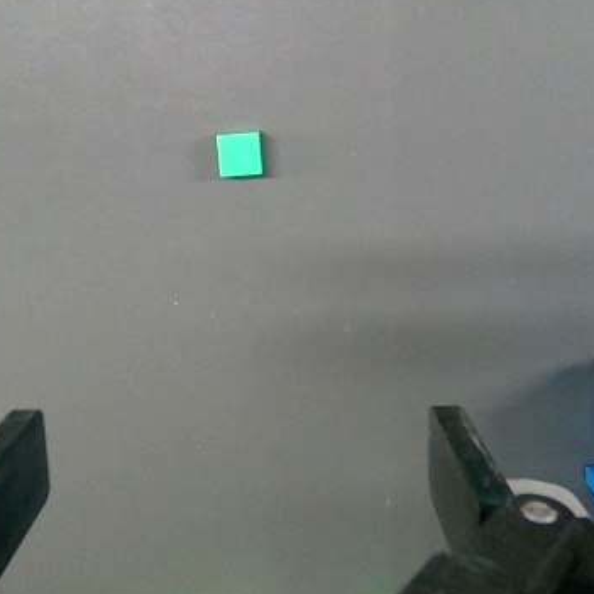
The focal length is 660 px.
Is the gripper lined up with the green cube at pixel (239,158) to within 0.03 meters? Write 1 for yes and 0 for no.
0
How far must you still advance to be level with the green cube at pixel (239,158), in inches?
16.1 inches ahead.
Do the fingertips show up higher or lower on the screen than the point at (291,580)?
The fingertips are higher in the photo.
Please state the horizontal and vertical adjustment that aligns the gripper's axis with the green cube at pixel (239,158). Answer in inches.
It's 1.0 inches to the left and 2.6 inches up in the gripper's frame.
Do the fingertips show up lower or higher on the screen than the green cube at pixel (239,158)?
The fingertips are lower in the photo.
